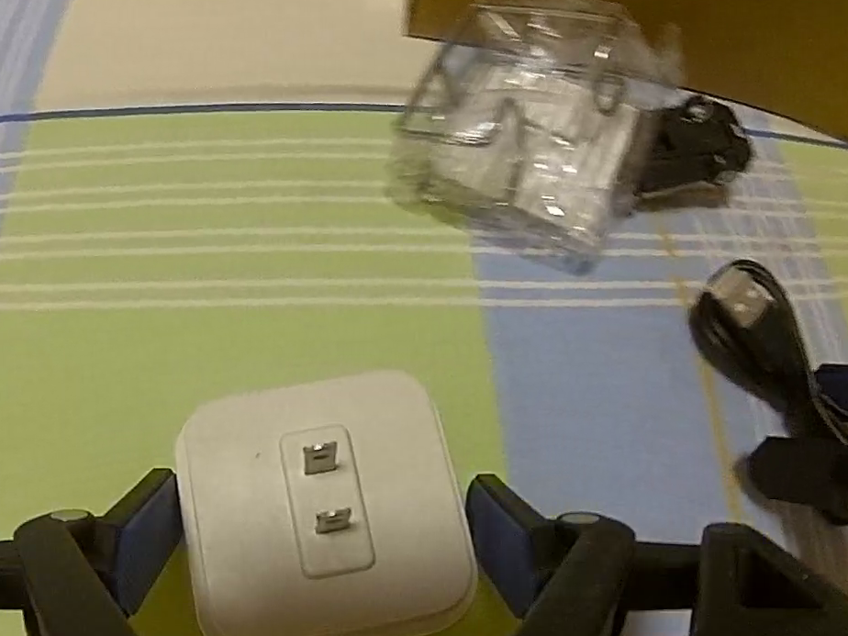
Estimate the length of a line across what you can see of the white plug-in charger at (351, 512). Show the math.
Actual size ≈ 5.5 cm
Opposite edges: (187, 541), (459, 494)
Apparent size = √((459 − 187)² + (541 − 494)²) = 276 px
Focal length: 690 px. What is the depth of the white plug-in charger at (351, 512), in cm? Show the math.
Distance = focal length × actual size ÷ apparent size = 690 × 5.5 ÷ 276 = 13.8 cm
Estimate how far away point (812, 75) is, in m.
0.210
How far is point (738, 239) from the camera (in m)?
0.210
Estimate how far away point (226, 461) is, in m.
0.135
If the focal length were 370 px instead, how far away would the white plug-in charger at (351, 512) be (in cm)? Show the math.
Distance = focal length × actual size ÷ apparent size = 370 × 5.5 ÷ 276 = 7.4 cm
